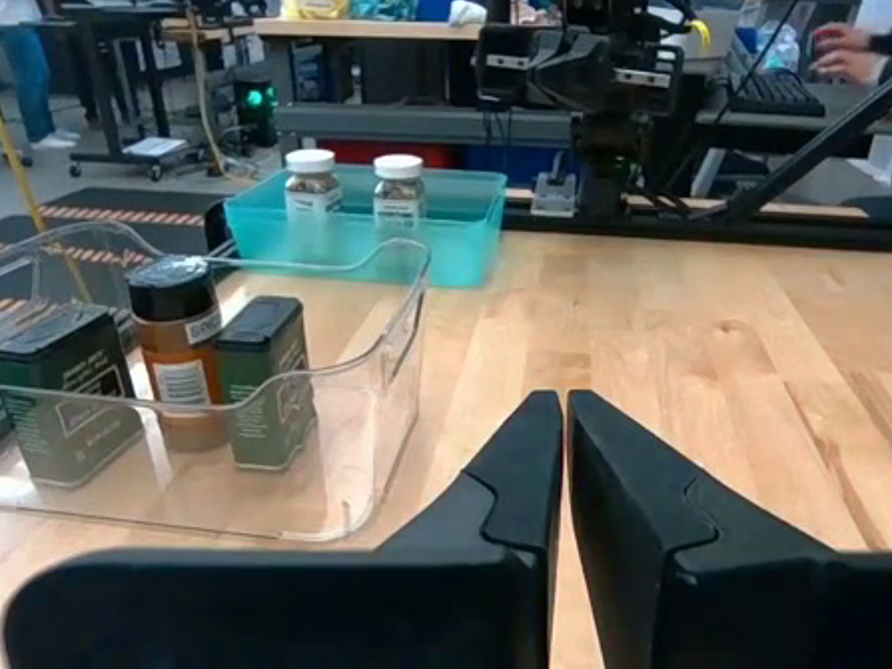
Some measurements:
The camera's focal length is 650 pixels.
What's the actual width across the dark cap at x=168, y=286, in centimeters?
about 4.2 cm
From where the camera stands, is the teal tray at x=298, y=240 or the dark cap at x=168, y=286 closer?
the dark cap
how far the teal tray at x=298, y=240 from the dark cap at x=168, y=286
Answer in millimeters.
about 275 mm
